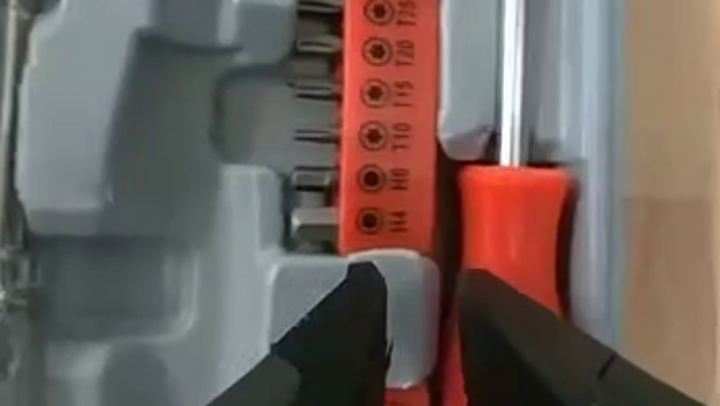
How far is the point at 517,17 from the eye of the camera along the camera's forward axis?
0.397 feet

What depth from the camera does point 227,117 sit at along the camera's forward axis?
12.0 centimetres

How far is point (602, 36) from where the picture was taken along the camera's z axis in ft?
0.39

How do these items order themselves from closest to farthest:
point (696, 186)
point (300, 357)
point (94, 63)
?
point (300, 357) < point (94, 63) < point (696, 186)

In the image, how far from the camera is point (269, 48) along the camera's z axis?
0.12 meters

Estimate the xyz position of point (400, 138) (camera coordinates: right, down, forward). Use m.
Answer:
(0.007, -0.011, 0.117)

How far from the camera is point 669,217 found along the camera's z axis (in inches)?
6.04

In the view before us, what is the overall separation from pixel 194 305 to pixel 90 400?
0.02 m

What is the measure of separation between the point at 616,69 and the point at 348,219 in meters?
0.06

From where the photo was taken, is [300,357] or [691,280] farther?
[691,280]

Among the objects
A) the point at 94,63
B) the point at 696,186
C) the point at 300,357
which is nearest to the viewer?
the point at 300,357

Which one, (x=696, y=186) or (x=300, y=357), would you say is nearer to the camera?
(x=300, y=357)

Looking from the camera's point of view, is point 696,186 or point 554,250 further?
point 696,186

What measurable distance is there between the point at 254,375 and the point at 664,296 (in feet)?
0.38

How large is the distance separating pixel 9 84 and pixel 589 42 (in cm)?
10.0

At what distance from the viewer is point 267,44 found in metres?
0.12

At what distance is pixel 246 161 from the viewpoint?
12.0cm

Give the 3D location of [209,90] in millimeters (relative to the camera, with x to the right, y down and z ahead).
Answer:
(-27, -20, 118)

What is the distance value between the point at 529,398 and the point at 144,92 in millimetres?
80

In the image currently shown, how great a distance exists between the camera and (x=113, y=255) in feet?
0.38

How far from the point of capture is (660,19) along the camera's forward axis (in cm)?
15.3

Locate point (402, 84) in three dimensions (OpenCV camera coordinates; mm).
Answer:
(7, -21, 117)
